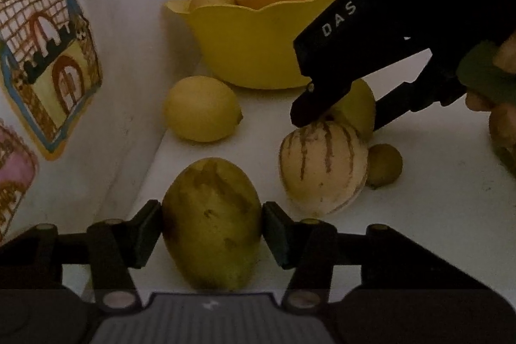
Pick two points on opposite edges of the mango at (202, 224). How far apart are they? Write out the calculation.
True size: about 4.4 cm
Opposite edges: (164, 225), (260, 223)
Apparent size = sqrt((260 - 164)^2 + (225 - 223)^2) = 96 px
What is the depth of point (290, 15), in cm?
22.4
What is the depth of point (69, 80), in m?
0.148
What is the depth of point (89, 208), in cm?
15.6
